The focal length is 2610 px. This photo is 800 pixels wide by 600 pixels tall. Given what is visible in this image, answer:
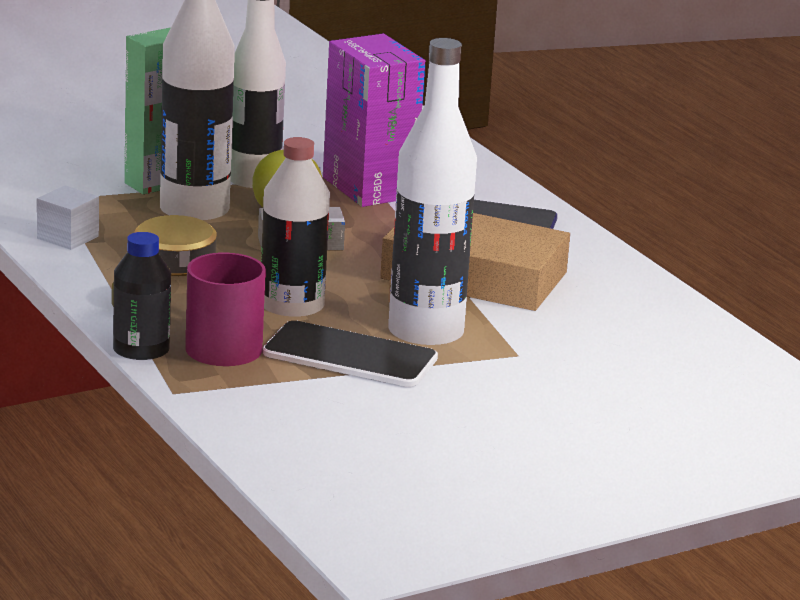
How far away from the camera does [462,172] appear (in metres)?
2.51

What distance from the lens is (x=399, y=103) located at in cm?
284.6

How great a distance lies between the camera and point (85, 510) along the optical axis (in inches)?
145.87

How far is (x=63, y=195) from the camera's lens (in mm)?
2744

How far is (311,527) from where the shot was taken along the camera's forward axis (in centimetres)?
224.3

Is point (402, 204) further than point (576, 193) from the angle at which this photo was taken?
No

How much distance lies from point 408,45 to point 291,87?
1.79m

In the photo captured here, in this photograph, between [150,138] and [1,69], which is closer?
[150,138]

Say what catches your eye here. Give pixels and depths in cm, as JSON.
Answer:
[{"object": "bottle", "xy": [142, 300], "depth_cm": 248.4}]

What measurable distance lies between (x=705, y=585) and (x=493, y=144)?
1622mm

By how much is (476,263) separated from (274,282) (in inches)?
8.34

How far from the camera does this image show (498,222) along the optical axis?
274.3 centimetres

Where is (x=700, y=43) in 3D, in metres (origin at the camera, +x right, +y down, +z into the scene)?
(0.652, -0.556, 5.666)

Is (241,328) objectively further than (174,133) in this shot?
No

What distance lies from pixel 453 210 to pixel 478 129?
2624 millimetres

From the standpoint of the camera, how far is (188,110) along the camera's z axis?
9.073 feet

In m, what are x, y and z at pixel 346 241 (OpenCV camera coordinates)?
(-0.057, -0.063, 2.792)

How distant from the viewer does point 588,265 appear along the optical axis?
2.77 m
